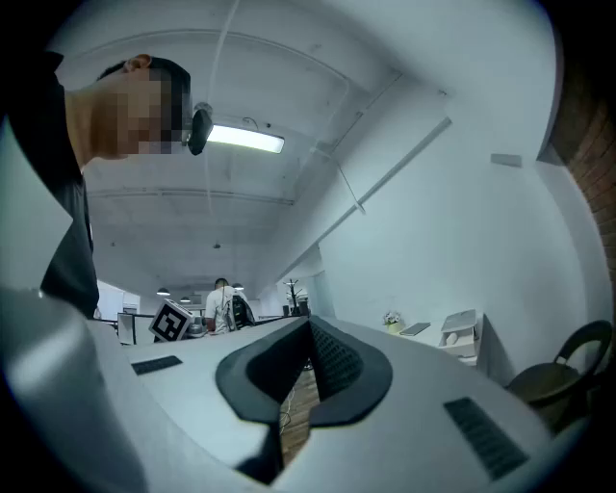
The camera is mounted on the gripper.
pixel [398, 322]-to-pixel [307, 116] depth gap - 0.51 metres
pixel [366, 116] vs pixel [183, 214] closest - pixel [366, 116]
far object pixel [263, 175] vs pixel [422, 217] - pixel [263, 175]
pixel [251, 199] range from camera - 2.89 metres
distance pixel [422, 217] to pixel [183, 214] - 4.41 metres
